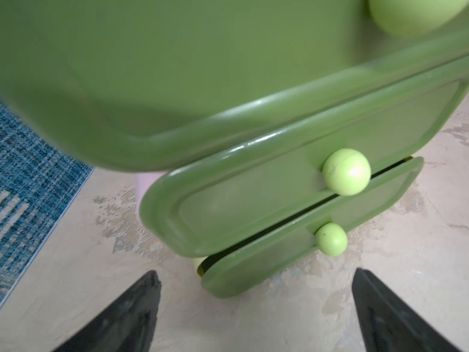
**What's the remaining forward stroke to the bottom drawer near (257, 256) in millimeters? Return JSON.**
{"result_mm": 35}

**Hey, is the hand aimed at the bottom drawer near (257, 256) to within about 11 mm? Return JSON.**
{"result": false}

